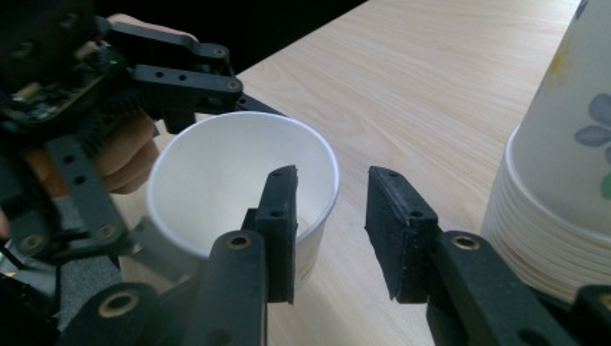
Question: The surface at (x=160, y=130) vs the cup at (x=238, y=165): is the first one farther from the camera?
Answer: yes

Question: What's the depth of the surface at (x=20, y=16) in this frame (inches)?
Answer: 3.8 in

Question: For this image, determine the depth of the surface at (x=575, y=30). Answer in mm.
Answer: 88 mm

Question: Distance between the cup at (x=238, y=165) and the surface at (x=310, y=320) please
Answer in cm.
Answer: 12.2 cm

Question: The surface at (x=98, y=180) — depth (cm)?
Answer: 11.3 cm

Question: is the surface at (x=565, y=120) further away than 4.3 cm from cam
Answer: yes

